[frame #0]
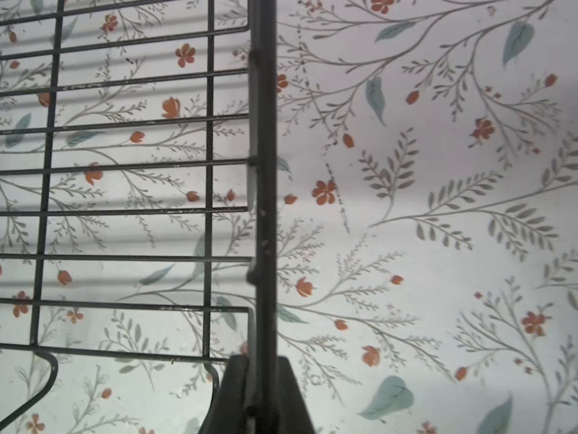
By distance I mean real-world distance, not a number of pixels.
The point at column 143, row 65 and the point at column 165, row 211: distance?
109 millimetres

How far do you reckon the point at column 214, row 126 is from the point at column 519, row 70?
206 millimetres

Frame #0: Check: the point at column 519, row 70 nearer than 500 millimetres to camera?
Yep

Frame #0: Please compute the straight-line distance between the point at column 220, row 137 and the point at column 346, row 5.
127 millimetres

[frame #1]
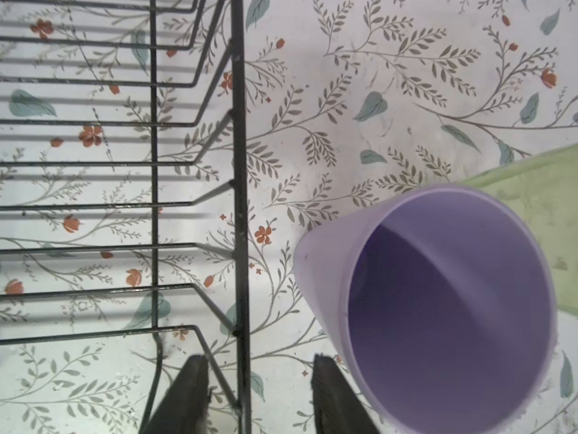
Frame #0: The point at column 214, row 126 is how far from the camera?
217 millimetres

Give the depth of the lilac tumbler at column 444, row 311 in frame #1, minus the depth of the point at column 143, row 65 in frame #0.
-45 millimetres

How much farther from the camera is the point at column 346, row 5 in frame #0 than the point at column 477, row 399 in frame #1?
83 millimetres

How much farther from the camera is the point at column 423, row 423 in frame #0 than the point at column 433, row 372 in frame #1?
47 millimetres

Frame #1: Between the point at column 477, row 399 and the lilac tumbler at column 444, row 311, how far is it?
47 millimetres

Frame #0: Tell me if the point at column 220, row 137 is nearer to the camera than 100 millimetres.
Nope

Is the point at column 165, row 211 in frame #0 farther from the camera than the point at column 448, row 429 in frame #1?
Yep

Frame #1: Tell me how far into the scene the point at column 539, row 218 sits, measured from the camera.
147 millimetres

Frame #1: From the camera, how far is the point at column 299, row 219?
241 millimetres

